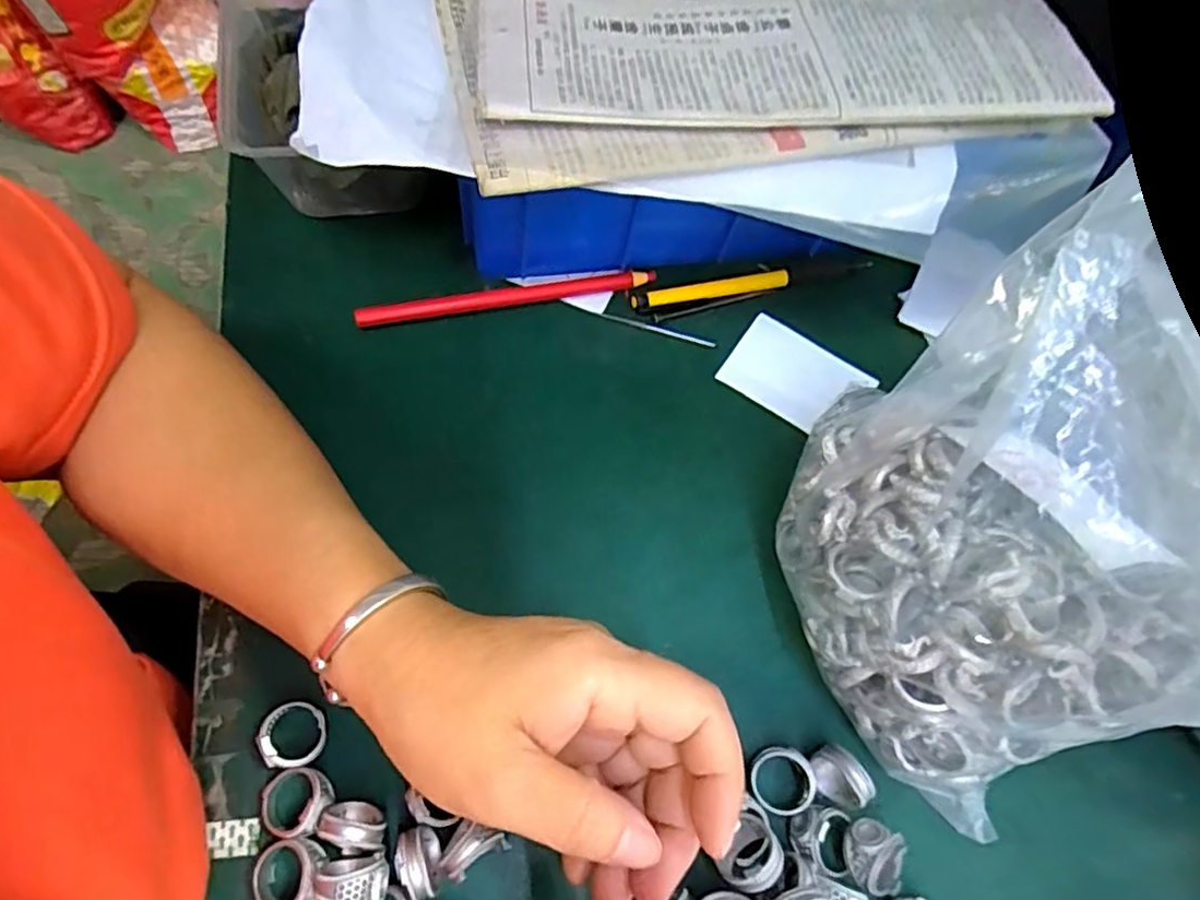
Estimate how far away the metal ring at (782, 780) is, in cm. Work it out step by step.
Edges: (784, 746), (784, 819)
Physical size: about 3.0 cm
Size in pixels = 819 - 746 = 73 px
Focal length: about 650 px
Distance = focal length * physical size / size in pixels = 650 * 3.0 / 73 = 26.7 cm
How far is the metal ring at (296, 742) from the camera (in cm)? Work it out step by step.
Edges: (254, 736), (327, 736)
Physical size: about 2.9 cm
Size in pixels = 327 - 254 = 73 px
Distance = focal length * physical size / size in pixels = 650 * 2.9 / 73 = 25.8 cm
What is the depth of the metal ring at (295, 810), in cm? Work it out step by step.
Edges: (260, 799), (333, 799)
Physical size: about 2.8 cm
Size in pixels = 333 - 260 = 73 px
Distance = focal length * physical size / size in pixels = 650 * 2.8 / 73 = 24.9 cm
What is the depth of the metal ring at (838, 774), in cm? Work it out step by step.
Edges: (816, 750), (864, 809)
Physical size: about 3.1 cm
Size in pixels = sqrt((864 - 816)^2 + (809 - 750)^2) = 76 px
Distance = focal length * physical size / size in pixels = 650 * 3.1 / 76 = 26.5 cm
